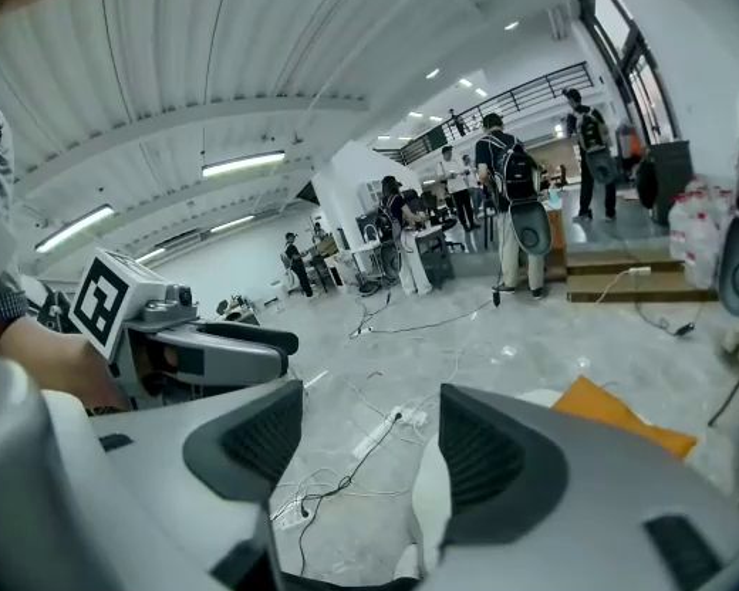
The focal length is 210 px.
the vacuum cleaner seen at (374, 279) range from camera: no vacuum cleaner in view
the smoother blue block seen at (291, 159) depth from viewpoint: no smoother blue block in this image
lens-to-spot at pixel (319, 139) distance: 3.07 meters
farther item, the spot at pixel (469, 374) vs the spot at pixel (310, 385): the spot at pixel (310, 385)
